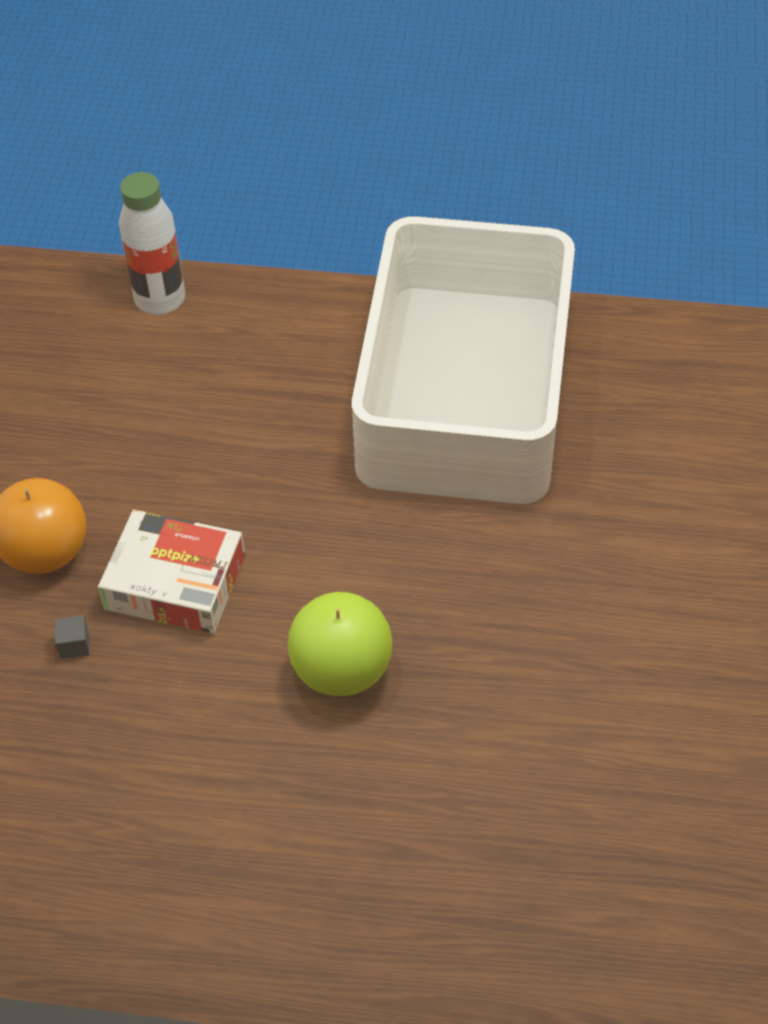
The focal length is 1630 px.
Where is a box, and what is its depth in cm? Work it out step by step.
Pixel: (172, 571)
Endpoints: (111, 557), (233, 584)
Span in the image = √((233 - 111)² + (584 - 557)²) = 125 px
Physical span ≈ 8.9 cm
Distance from the camera = focal length × physical span / span in the image = 1630 × 8.9 / 125 = 116.1 cm
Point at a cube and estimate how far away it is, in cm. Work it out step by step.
Pixel: (72, 637)
Endpoints: (69, 617), (74, 656)
Span in the image = √((74 - 69)² + (656 - 617)²) = 39 px
Physical span ≈ 2.8 cm
Distance from the camera = focal length × physical span / span in the image = 1630 × 2.8 / 39 = 117.0 cm
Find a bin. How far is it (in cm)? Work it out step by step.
Pixel: (463, 360)
Endpoints: (363, 348), (561, 369)
Span in the image = √((561 - 363)² + (369 - 348)²) = 199 px
Physical span ≈ 14.8 cm
Distance from the camera = focal length × physical span / span in the image = 1630 × 14.8 / 199 = 121.2 cm
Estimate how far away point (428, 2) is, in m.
3.085
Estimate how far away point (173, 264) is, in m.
1.316
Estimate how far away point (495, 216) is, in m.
2.730
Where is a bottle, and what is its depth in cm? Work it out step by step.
Pixel: (150, 245)
Endpoints: (123, 247), (175, 238)
Span in the image = √((175 - 123)² + (247 - 238)²) = 53 px
Physical span ≈ 4.2 cm
Distance from the camera = focal length × physical span / span in the image = 1630 × 4.2 / 53 = 129.2 cm
